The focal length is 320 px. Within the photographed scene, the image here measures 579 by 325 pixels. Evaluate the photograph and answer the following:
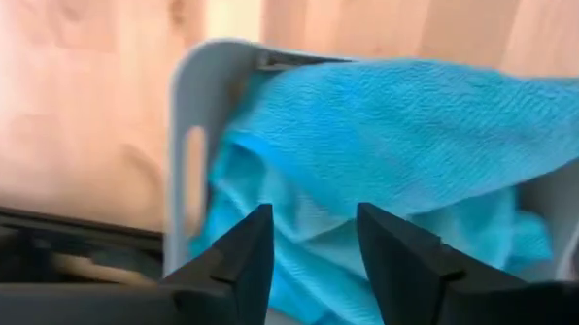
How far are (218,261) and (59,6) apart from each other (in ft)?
0.706

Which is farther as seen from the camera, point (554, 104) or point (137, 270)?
point (137, 270)

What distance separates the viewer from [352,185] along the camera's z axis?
5.78 inches

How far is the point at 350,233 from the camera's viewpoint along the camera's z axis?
0.161 m

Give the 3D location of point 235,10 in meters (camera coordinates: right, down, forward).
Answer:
(-0.032, -0.091, 0.187)

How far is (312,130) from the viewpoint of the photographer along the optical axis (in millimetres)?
143

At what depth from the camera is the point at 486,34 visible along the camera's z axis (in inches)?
7.19

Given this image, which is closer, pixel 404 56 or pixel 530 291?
pixel 530 291

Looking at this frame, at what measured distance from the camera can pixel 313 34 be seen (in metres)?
0.187

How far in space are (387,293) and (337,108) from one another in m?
0.083

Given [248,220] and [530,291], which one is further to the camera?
[248,220]

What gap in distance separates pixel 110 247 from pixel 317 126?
0.562ft

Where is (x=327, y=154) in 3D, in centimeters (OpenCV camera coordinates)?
(1.7, -0.4, 14.4)

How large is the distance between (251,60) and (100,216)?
16.5cm

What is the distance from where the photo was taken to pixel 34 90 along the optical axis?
0.679ft

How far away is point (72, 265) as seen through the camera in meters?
0.226

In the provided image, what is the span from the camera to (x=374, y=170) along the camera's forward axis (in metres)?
0.144

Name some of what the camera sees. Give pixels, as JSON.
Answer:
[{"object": "pale grey tray", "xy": [189, 113]}]
